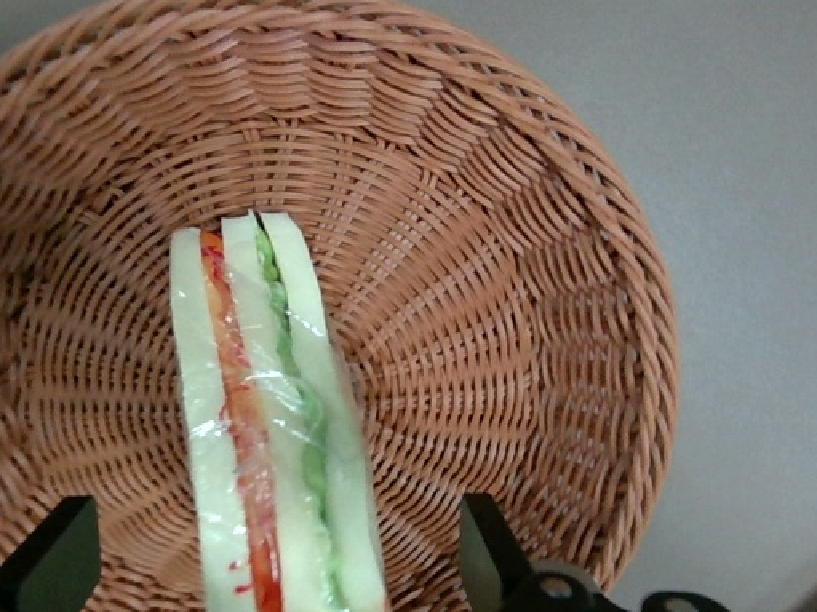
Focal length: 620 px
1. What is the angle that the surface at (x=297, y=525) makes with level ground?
21°
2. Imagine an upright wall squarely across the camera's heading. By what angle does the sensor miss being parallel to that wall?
74°
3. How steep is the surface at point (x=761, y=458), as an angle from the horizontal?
0°
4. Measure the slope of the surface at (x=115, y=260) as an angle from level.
1°
